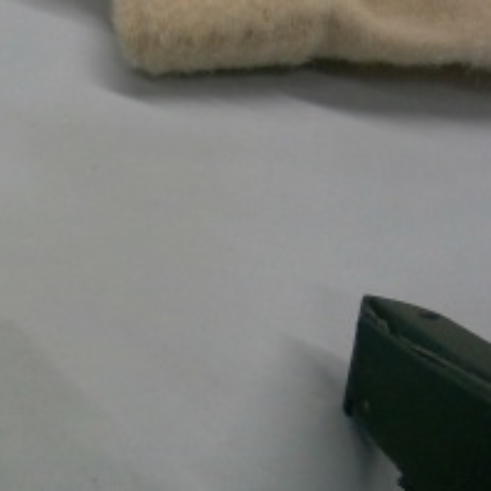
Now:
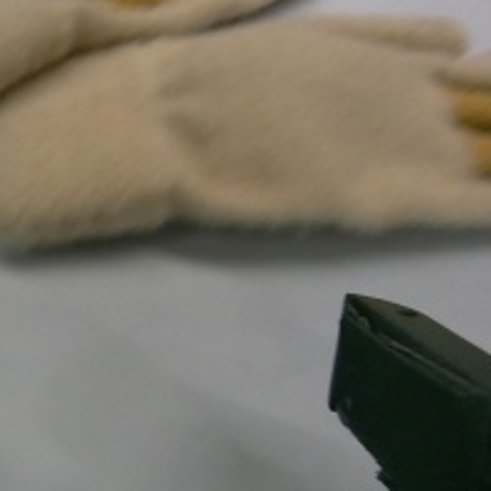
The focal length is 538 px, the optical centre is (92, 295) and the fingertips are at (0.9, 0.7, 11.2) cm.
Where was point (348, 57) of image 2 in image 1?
out of view
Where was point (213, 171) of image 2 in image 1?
out of view
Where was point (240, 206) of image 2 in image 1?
[402, 35]
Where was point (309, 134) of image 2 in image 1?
out of view
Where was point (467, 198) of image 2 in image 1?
out of view
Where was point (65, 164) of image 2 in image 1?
out of view
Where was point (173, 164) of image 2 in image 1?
out of view
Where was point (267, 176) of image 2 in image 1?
[435, 6]
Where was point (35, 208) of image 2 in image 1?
[182, 18]
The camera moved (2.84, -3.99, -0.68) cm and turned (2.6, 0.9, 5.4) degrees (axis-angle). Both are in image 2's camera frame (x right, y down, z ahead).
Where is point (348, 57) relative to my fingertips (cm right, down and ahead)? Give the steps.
In image 1: out of view, so can't triangulate
Depth: about 15.4 cm
Right of the camera = (x - centre x) * depth / focal length = (348 - 92) * 15.4 / 538 = 7.3 cm
Down from the camera = (y - centre y) * depth / focal length = (57 - 295) * 15.4 / 538 = -6.8 cm
Offset = (right, down, depth) - fingertips = (7.3, -6.8, 15.4) - (0.9, 0.7, 11.2) = (6.4, -7.5, 4.2) cm
Between the fingers? no
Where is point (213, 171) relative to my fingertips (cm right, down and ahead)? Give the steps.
In image 1: out of view, so can't triangulate
Depth: about 14.1 cm
Right of the camera = (x - centre x) * depth / focal length = (213 - 92) * 14.1 / 538 = 3.2 cm
Down from the camera = (y - centre y) * depth / focal length = (171 - 295) * 14.1 / 538 = -3.2 cm
Offset = (right, down, depth) - fingertips = (3.2, -3.2, 14.1) - (0.9, 0.7, 11.2) = (2.3, -3.9, 2.9) cm
Between the fingers? no
